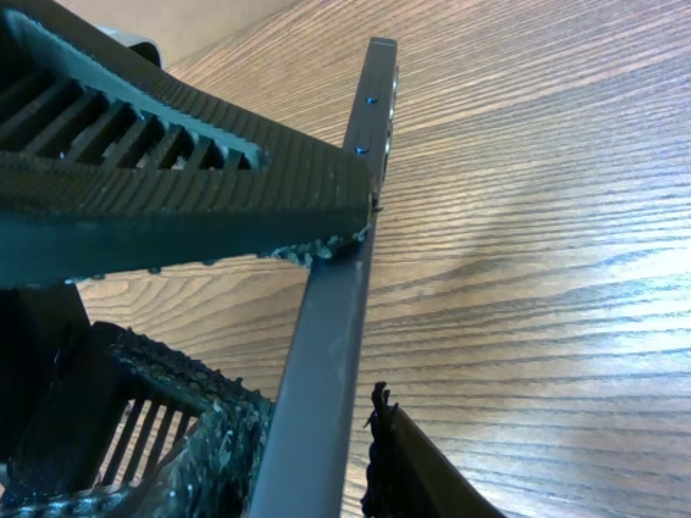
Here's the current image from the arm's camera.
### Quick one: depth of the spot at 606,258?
24.1 cm

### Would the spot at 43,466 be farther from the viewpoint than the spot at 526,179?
no

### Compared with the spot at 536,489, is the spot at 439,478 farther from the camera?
no

